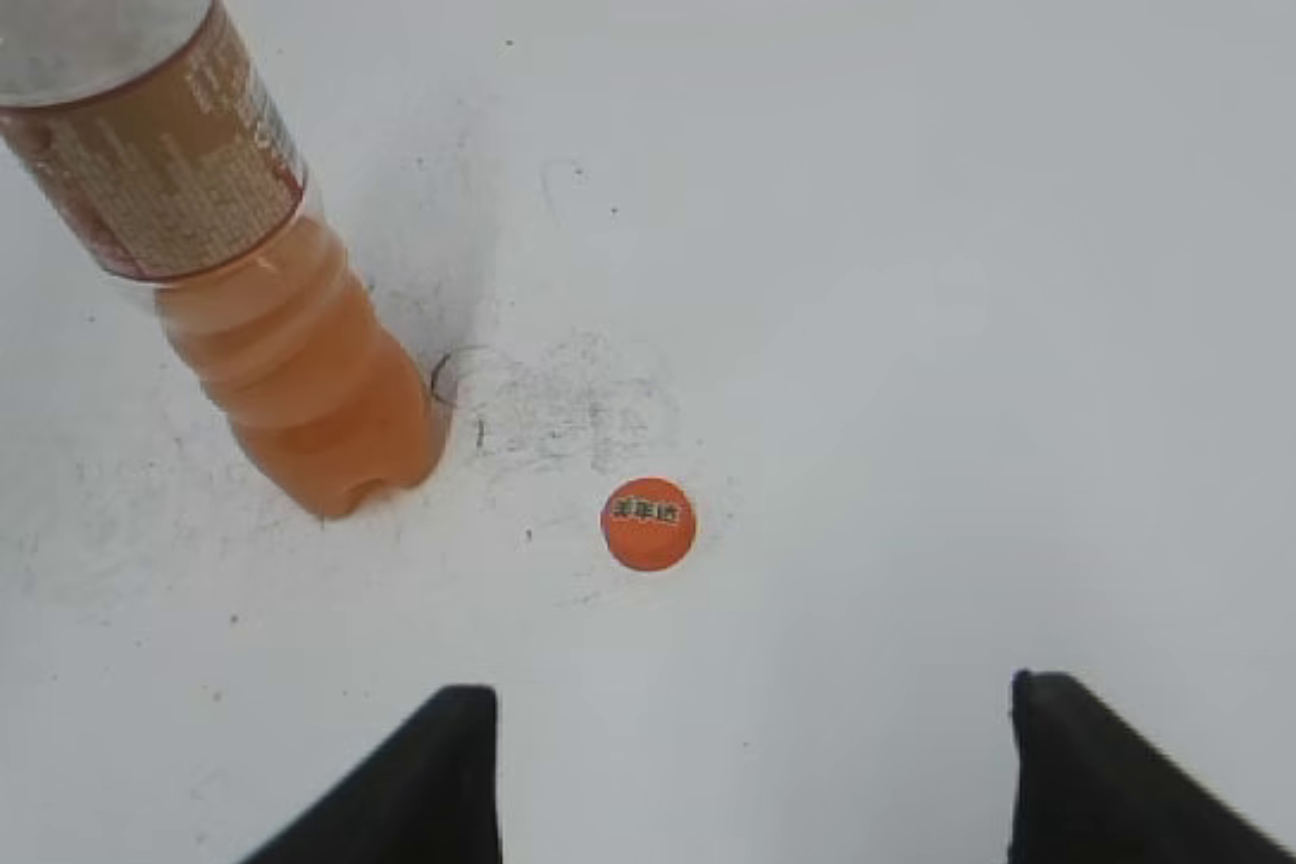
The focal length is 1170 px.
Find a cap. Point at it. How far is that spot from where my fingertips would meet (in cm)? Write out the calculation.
Where the fingertips would meet: at (757, 772), depth ≈ 12.1 cm
Cap: at (646, 524), depth ≈ 36.5 cm
Forward = object depth − fingertip depth = 36.5 − 12.1 = 24.4 cm
Right of the fingertips ≈ -3.7 cm
Down from the fingertips ≈ -2.6 cm
Distance = √(forward² + right² + down²) = √(24.4² + (-3.7)² + (-2.6)²) = 24.8 cm
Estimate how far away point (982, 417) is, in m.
0.39
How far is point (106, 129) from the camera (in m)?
0.26
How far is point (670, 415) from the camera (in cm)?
40.4
